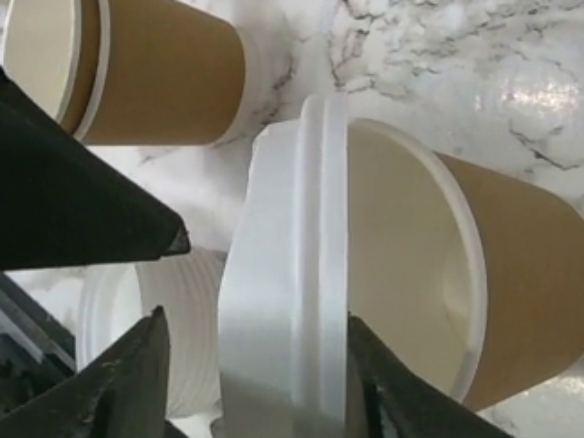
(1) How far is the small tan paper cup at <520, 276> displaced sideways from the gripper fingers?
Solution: 64 mm right
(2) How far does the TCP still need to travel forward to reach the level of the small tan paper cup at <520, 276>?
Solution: 21 mm
